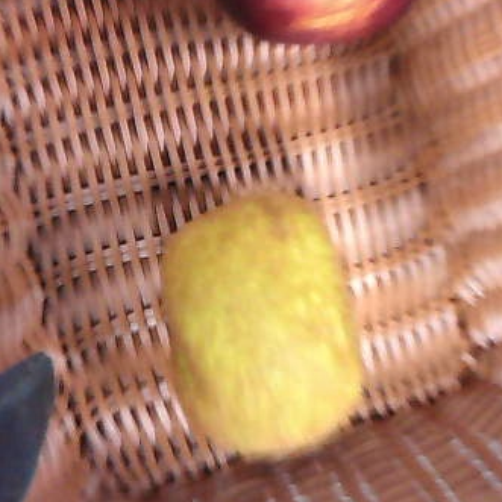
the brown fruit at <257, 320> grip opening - 49 mm
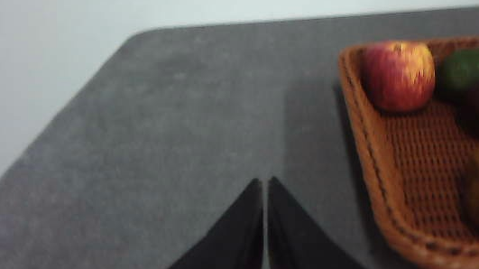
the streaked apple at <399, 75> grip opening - 68 mm
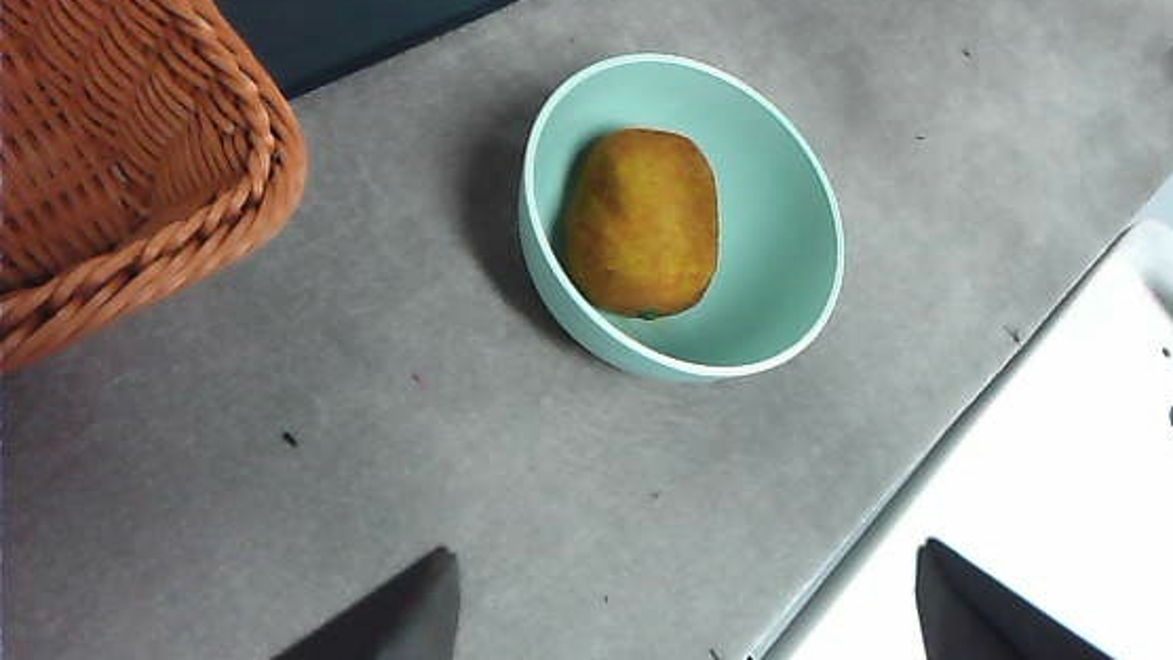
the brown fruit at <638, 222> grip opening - 55 mm
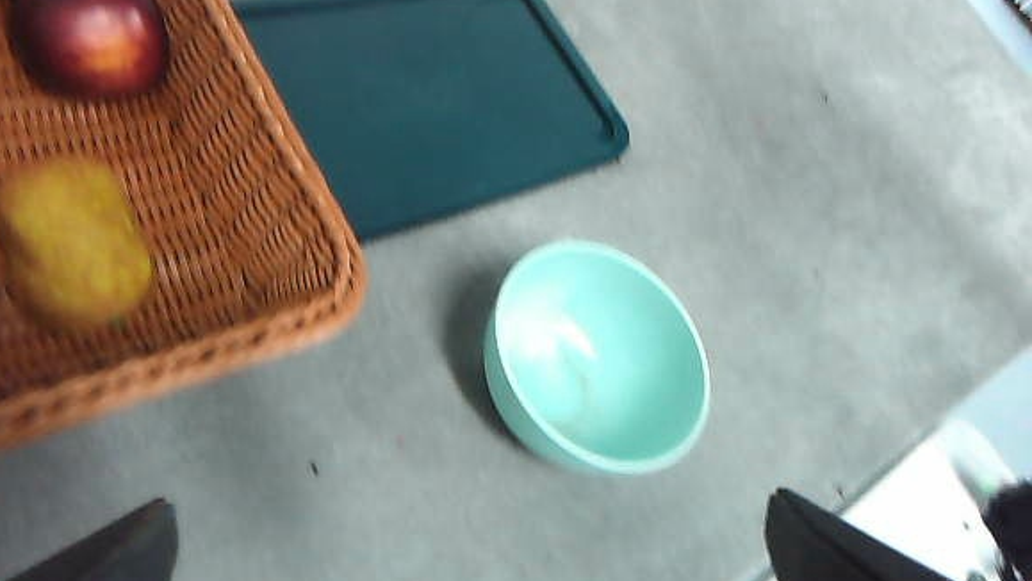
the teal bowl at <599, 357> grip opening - 120 mm
